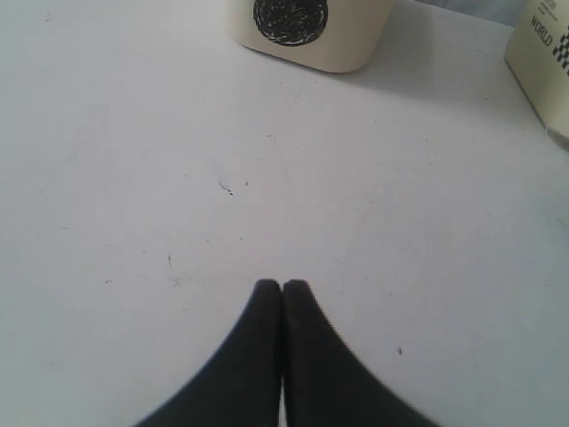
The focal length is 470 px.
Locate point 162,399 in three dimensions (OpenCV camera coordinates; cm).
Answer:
(-4.9, 7.5, 19.4)

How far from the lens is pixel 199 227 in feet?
0.854

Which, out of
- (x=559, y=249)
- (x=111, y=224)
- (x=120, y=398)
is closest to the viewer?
(x=120, y=398)

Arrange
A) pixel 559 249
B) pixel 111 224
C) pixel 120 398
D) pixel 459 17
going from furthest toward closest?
pixel 459 17 → pixel 559 249 → pixel 111 224 → pixel 120 398

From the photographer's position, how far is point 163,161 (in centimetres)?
29.1

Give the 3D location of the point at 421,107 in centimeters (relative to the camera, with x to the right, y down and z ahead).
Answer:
(11.6, -9.0, 39.7)

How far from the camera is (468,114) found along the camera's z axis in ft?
1.322

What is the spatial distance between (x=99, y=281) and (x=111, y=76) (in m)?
0.183

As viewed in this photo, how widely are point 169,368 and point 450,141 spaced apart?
10.84 inches

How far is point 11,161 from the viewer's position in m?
0.264

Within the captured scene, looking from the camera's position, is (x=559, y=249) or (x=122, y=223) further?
(x=559, y=249)

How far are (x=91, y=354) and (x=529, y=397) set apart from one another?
203 mm

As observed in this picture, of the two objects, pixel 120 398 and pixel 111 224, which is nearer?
pixel 120 398

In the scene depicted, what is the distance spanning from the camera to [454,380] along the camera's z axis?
0.755 feet

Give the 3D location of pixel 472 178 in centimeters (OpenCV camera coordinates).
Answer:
(13.6, -2.6, 34.4)

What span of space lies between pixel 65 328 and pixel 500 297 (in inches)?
8.93

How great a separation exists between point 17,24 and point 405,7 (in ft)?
1.350

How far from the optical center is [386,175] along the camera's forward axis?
327 mm

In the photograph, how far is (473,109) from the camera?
0.410 meters

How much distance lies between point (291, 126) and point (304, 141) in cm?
1.8

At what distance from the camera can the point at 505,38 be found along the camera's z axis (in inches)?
20.93

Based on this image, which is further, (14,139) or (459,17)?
(459,17)

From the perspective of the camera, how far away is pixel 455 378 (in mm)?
231
